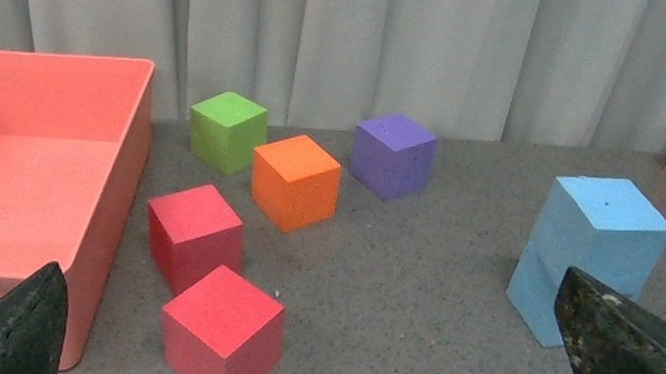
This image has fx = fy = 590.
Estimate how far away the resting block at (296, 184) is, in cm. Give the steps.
Physical size ≈ 8.5 cm
Endpoints: (285, 139), (307, 224)
Apparent size = √((307 − 285)² + (224 − 139)²) = 88 px
Depth = focal length × physical size ÷ apparent size = 590 × 8.5 ÷ 88 = 57.0 cm
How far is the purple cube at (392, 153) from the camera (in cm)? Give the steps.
Physical size ≈ 9.3 cm
Endpoints: (385, 200), (399, 114)
Apparent size = √((399 − 385)² + (200 − 114)²) = 87 px
Depth = focal length × physical size ÷ apparent size = 590 × 9.3 ÷ 87 = 63.1 cm
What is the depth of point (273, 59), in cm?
69.5
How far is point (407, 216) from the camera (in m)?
0.587
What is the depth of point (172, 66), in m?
0.692
